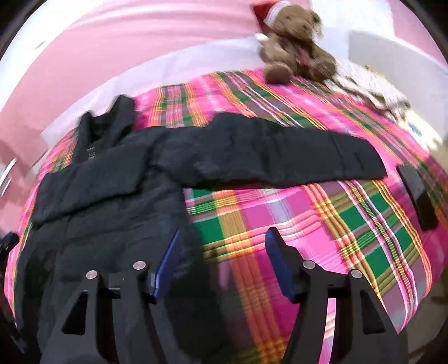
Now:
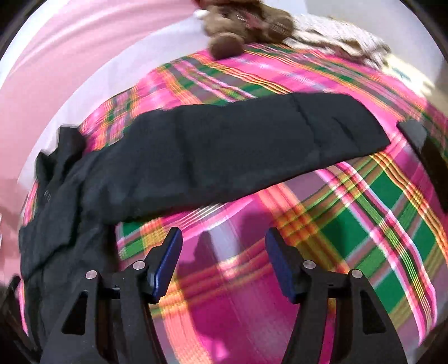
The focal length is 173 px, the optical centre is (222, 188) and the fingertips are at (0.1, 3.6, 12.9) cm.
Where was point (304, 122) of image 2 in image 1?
[336, 151]
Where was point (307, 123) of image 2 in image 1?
[338, 152]
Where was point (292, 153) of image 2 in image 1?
[326, 167]
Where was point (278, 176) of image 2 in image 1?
[317, 179]
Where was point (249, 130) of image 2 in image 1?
[301, 147]
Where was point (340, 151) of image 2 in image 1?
[354, 173]
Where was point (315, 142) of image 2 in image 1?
[341, 164]
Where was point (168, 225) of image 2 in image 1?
[238, 195]
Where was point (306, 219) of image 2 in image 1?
[331, 206]
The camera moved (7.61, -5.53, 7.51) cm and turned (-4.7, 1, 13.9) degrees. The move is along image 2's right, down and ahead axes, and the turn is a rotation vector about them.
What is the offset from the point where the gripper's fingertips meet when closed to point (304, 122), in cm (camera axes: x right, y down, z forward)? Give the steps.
In image 1: (336, 151)
Lens distortion: too large to triangulate
Depth by eye ≈ 17.0 cm
Right of the camera ≈ 9.3 cm
Down from the camera ≈ -7.5 cm
Offset = (right, down, depth) - fingertips = (9.3, -7.5, 17.0) - (0.1, 3.6, 12.9) = (9.2, -11.1, 4.1) cm
Between the fingers? no
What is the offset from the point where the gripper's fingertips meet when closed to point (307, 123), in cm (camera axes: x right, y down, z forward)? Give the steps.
In image 1: (338, 152)
Lens distortion: too large to triangulate
Depth by eye ≈ 16.8 cm
Right of the camera ≈ 9.6 cm
Down from the camera ≈ -7.3 cm
Offset = (right, down, depth) - fingertips = (9.6, -7.3, 16.8) - (0.1, 3.6, 12.9) = (9.5, -10.9, 3.9) cm
Between the fingers? no
